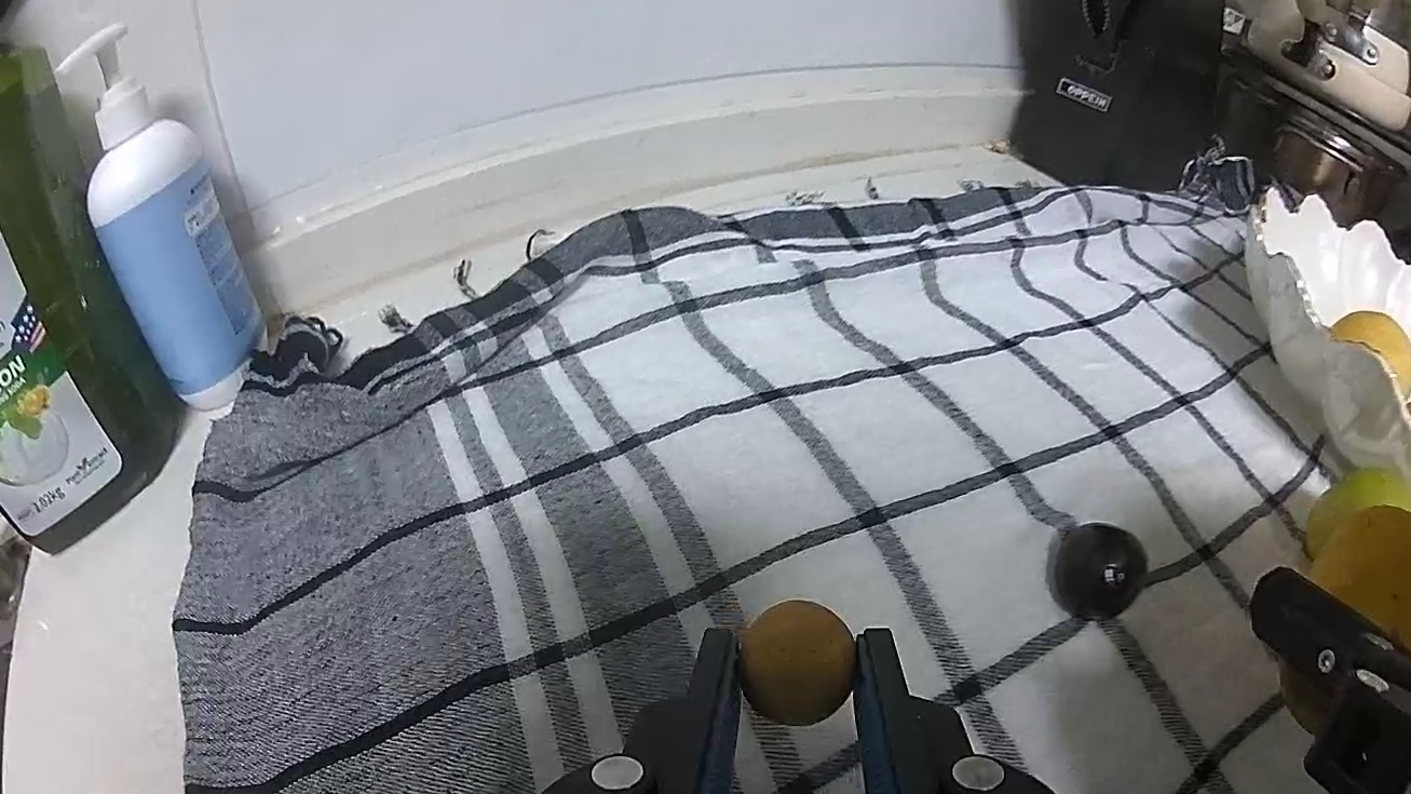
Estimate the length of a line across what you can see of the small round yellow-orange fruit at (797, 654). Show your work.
Actual size ~ 2.3 cm
Endpoints: (797, 600), (797, 726)
Apparent size = 726 - 600 = 126 px
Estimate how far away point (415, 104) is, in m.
0.251
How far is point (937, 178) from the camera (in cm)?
38.9
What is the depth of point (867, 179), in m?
0.376
